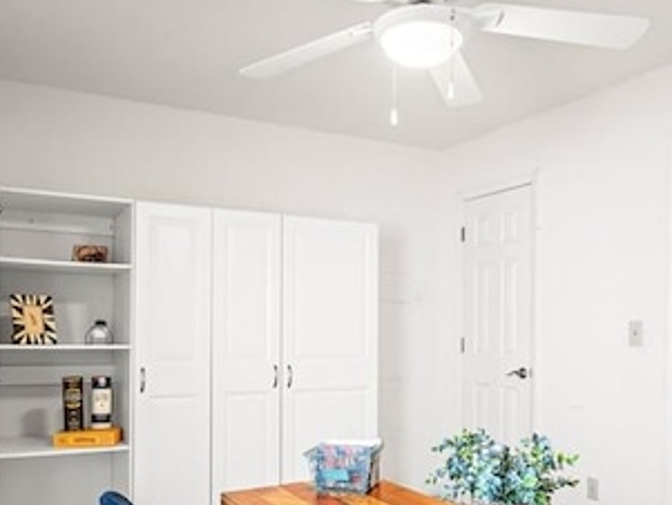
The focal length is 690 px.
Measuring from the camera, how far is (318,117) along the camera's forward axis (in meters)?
4.33

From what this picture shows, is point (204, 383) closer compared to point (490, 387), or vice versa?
point (204, 383)

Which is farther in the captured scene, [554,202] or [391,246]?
[391,246]

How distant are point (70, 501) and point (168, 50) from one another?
2.43 meters

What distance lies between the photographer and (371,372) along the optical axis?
4.07 meters

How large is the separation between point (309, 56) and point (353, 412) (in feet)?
7.78

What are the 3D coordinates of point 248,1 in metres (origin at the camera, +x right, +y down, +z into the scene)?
(-0.34, -0.97, 2.82)

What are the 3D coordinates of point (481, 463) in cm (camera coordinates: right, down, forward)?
(31, 45, 142)

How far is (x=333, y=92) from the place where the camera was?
3.90 metres

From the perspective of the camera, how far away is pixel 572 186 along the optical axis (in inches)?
152

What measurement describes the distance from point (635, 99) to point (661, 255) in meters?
0.81

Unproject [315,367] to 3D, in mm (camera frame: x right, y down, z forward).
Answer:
(-115, 670, 3921)

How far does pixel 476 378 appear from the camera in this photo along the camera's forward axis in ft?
14.6

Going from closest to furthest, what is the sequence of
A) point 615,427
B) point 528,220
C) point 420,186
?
1. point 615,427
2. point 528,220
3. point 420,186

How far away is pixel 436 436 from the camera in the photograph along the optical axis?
470cm

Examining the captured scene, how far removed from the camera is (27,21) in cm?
303

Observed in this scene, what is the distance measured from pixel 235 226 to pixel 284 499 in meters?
2.08

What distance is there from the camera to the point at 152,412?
3468 millimetres

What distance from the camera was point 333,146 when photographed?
4.66 meters

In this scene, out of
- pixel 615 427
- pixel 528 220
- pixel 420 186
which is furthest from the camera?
pixel 420 186

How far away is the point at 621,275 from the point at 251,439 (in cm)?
213

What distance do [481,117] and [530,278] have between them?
3.30 ft

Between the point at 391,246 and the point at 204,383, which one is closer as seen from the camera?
the point at 204,383
